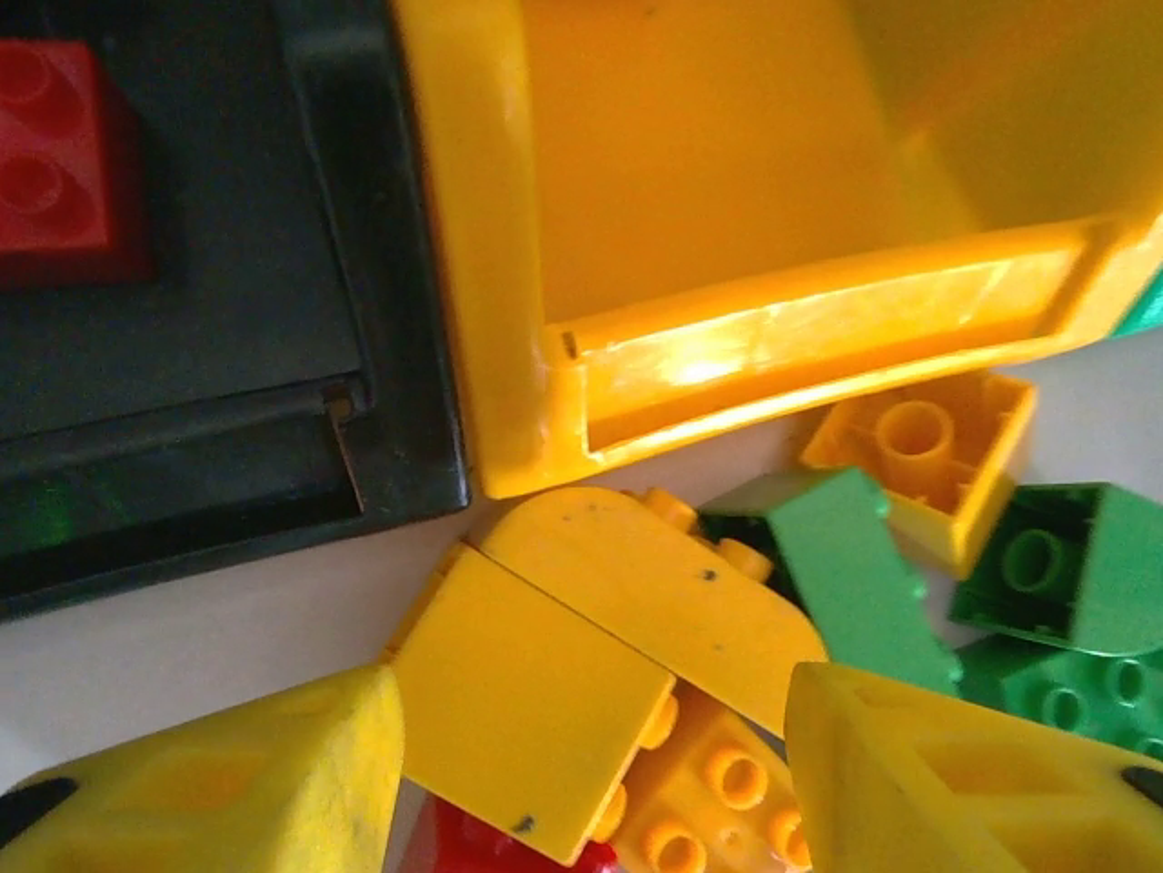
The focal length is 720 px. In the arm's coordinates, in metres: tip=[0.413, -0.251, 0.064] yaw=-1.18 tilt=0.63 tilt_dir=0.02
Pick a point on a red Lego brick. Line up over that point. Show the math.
Red Lego brick: pixel (69, 168)
Spot straight below the gripper: (572, 681)
Error right in the picture ≈ -0.074 m
Error up in the picture ≈ 0.077 m
Picture right, in the arm's axes = (cos(yaw), sin(yaw)) = (cos(-1.18), sin(-1.18)) = (0.381, -0.925)
Picture up, in the arm's axes = (-sin(yaw), cos(yaw)) = (0.925, 0.381)
Move = error right * picture right + error up * picture up = -0.074 * (0.381, -0.925) + 0.077 * (0.925, 0.381) = (0.043, 0.098) m
New position = tip + move = (0.413, -0.251) + (0.043, 0.098) = (0.456, -0.153) m
Length of the move = sqrt(0.043^2 + 0.098^2) = 0.107 m
Lined up already (within 0.02 m)? 0.107 >= 0.02, so no
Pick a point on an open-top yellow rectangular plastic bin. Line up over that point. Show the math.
Open-top yellow rectangular plastic bin: pixel (720, 213)
Spot straight below the gripper: (572, 681)
Error right in the picture ≈ 0.038 m
Error up in the picture ≈ 0.087 m
Picture right, in the arm's axes = (cos(yaw), sin(yaw)) = (cos(-1.18), sin(-1.18)) = (0.381, -0.925)
Picture up, in the arm's axes = (-sin(yaw), cos(yaw)) = (0.925, 0.381)
Move = error right * picture right + error up * picture up = 0.038 * (0.381, -0.925) + 0.087 * (0.925, 0.381) = (0.095, -0.002) m
New position = tip + move = (0.413, -0.251) + (0.095, -0.002) = (0.508, -0.253) m
Length of the move = sqrt(0.095^2 + (-0.002)^2) = 0.095 m
Lined up already (within 0.02 m)? 0.095 >= 0.02, so no
